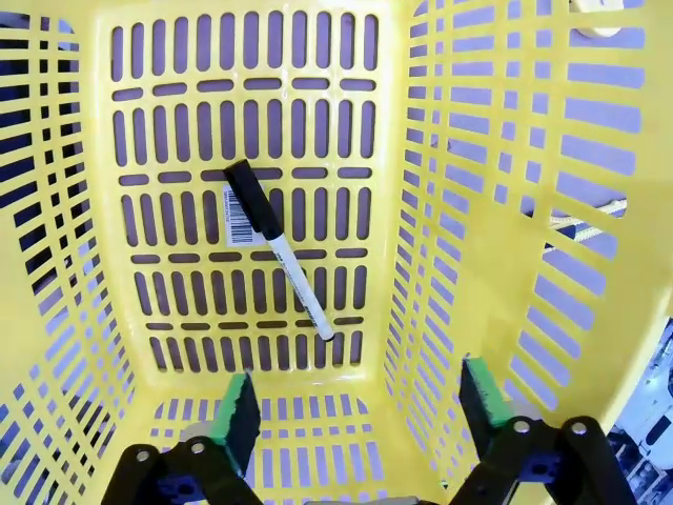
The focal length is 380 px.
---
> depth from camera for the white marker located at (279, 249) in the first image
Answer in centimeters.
22.7 cm
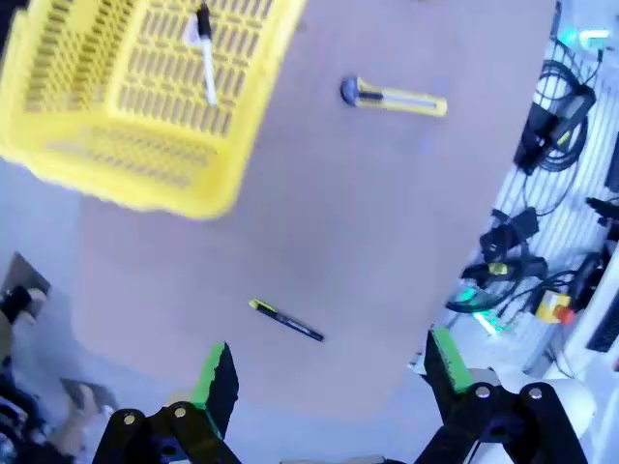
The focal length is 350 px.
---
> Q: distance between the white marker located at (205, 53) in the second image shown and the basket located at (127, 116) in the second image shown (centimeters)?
13.5 cm
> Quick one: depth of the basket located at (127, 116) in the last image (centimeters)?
40.4 cm
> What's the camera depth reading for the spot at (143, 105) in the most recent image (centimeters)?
40.2 cm
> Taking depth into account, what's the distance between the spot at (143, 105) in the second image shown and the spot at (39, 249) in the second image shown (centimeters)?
144.5 cm
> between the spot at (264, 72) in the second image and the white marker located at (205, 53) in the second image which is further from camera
the white marker located at (205, 53) in the second image
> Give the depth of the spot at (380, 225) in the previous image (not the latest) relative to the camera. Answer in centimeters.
24.6 cm
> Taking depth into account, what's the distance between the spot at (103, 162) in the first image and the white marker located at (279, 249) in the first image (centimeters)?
12.5 cm
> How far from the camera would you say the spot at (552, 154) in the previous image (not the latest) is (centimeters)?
10.7 cm
